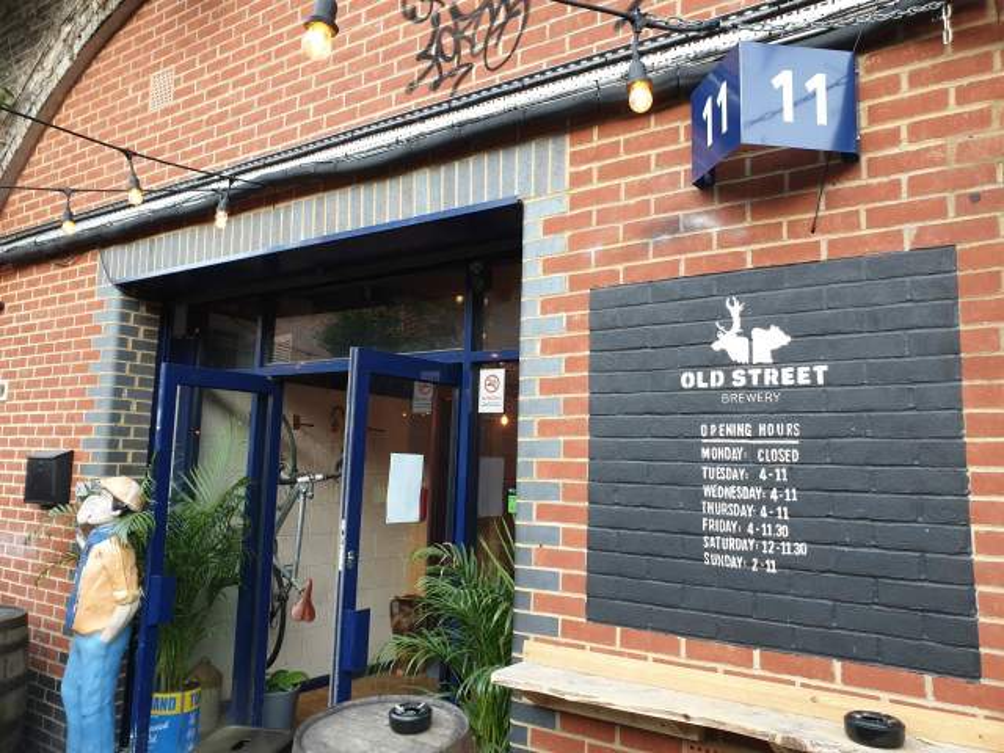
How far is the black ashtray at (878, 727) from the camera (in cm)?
200.4
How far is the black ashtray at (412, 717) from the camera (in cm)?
227.0
